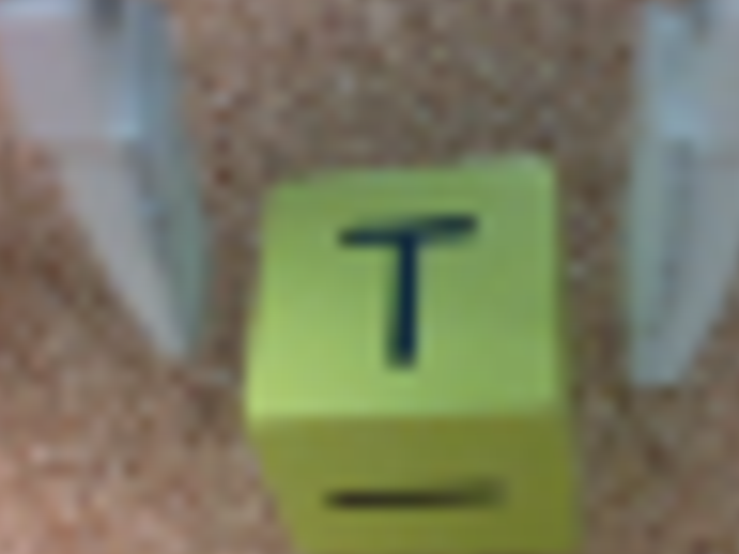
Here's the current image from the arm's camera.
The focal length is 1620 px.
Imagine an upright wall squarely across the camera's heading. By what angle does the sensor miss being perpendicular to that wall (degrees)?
39
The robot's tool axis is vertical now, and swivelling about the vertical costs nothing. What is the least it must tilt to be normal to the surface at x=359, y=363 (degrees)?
1
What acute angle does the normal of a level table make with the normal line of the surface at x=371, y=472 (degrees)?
85
